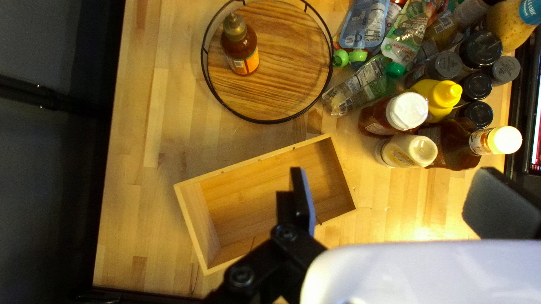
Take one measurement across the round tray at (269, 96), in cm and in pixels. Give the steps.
Physical size ≈ 24.4 cm
Edge pixels: (201, 61), (331, 61)
Size in the image = 331 - 201 = 130 px
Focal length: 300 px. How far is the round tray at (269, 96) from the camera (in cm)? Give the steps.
Depth = focal length * physical size / size in the image = 300 * 24.4 / 130 = 56.3 cm
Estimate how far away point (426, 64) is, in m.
0.49
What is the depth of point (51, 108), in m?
0.62
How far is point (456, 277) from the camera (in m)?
0.07
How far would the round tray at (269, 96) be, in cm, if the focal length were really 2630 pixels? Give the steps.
Depth = focal length * physical size / size in the image = 2630 * 24.4 / 130 = 493.6 cm
